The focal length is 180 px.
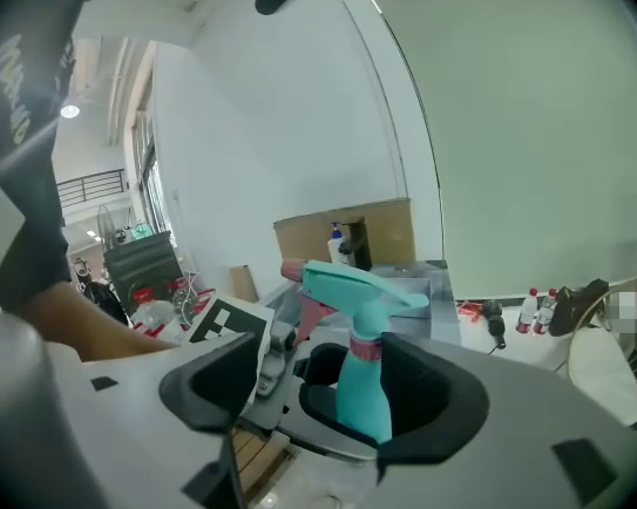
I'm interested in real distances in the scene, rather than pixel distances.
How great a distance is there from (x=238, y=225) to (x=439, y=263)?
1.03 meters

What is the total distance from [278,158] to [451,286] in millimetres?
792

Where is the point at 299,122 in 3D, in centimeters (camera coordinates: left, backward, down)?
(7.5, -60.7, -53.5)

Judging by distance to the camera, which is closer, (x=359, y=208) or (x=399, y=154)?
(x=399, y=154)

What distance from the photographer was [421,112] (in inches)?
15.15

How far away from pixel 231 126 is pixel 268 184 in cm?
44.4

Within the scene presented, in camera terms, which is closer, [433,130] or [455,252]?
[433,130]

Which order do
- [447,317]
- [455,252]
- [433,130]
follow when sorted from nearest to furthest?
[447,317] < [433,130] < [455,252]

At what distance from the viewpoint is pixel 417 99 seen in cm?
37.3

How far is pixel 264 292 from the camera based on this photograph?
43.93 inches

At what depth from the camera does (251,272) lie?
1.11m

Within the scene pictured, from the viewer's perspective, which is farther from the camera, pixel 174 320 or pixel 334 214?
pixel 174 320

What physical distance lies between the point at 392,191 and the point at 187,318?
1141 millimetres

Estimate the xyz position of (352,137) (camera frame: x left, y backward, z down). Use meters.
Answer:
(-0.121, -0.540, -0.408)

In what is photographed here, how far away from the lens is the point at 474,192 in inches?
20.94

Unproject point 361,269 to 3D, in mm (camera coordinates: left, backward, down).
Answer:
(-141, -563, 48)

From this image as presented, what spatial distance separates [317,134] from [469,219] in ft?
2.29

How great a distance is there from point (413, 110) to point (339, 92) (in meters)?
0.28

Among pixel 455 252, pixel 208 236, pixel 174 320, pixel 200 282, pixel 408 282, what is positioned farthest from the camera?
pixel 208 236

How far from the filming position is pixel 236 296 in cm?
124.5

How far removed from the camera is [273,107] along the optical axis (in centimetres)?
63.1

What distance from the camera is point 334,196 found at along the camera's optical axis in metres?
0.65

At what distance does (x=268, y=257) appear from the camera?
0.97 m
